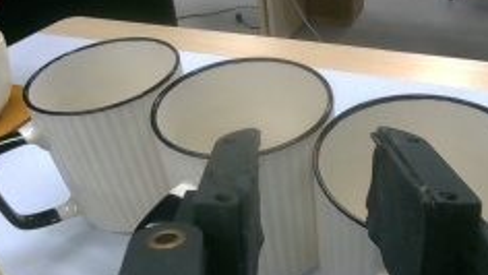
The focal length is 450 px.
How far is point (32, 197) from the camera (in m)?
0.320
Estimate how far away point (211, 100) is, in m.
0.249
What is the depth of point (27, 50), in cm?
53.6
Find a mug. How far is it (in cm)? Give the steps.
Location: (92, 89)
Edges: (69, 218), (76, 50)
Apparent size = sqrt((76 - 69)**2 + (218 - 50)**2) = 168 px
Real size ~ 10.4 cm
Depth = focal length * real size / apparent size = 450 * 10.4 / 168 = 27.9 cm
